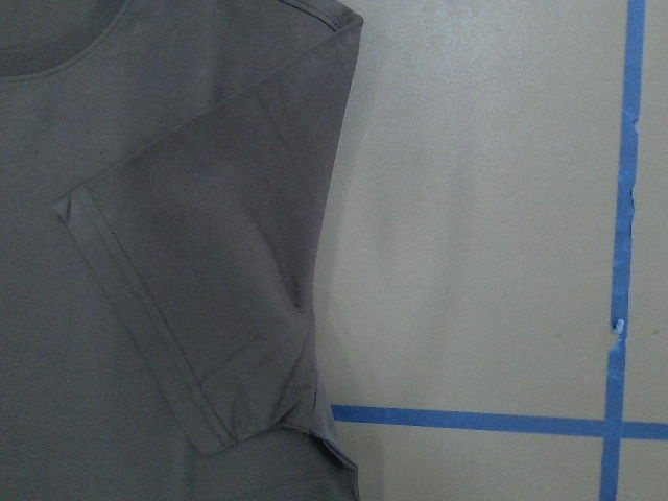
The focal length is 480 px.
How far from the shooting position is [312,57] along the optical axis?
28.0cm

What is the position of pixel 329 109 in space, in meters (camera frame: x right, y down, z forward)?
(-0.004, -0.081, 0.280)

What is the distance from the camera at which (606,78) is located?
27.2 cm

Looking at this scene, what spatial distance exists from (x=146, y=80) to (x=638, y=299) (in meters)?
0.309

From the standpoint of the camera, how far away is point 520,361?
27.5 centimetres

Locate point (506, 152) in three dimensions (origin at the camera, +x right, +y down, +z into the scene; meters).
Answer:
(0.098, -0.055, 0.275)

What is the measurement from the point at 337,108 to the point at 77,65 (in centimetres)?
15.7

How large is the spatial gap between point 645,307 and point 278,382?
0.212 metres

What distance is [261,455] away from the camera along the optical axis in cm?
27.9

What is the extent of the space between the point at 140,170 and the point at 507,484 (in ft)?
0.916

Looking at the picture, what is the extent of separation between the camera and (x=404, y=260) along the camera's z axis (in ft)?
0.910

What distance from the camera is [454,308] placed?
0.276m

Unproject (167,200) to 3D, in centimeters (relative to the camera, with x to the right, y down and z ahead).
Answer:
(-9.8, -2.8, 28.2)

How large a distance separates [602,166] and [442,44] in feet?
0.376

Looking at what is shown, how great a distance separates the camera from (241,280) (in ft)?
0.916

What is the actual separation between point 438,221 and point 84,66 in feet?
0.749

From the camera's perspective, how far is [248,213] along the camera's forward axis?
0.281 m

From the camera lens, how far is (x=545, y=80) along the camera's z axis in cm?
27.4
